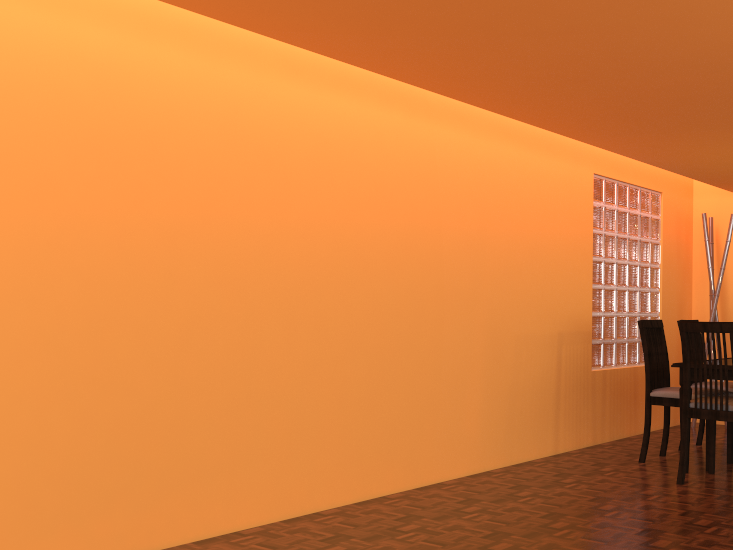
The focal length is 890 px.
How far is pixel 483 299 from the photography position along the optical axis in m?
4.58

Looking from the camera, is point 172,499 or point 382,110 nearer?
point 172,499

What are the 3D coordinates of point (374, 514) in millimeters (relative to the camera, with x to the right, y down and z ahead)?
(33, 978, 3598)

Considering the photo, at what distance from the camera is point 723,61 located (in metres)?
3.04

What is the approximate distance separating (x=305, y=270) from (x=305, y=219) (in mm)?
207

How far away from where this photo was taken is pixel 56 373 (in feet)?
9.21

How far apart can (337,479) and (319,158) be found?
1346 mm

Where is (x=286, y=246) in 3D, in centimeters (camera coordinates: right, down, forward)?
(-31, -11, 354)

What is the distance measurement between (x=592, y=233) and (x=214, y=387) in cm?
306

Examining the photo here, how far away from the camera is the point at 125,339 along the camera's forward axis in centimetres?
299

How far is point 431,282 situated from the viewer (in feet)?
13.9

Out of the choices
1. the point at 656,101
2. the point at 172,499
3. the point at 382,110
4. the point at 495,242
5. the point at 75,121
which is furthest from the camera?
the point at 495,242

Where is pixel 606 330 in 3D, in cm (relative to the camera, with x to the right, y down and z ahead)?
(156, 36, 567)

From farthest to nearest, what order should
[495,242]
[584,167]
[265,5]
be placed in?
[584,167] → [495,242] → [265,5]

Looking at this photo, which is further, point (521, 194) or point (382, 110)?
point (521, 194)

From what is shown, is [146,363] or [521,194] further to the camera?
[521,194]

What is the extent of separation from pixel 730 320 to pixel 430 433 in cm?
339

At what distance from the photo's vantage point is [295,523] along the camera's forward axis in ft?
11.3

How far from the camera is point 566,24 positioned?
8.87 feet

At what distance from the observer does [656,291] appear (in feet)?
20.5

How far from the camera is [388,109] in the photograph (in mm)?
4028

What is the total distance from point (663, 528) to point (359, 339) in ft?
4.80

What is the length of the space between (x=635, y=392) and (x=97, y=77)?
14.1 feet
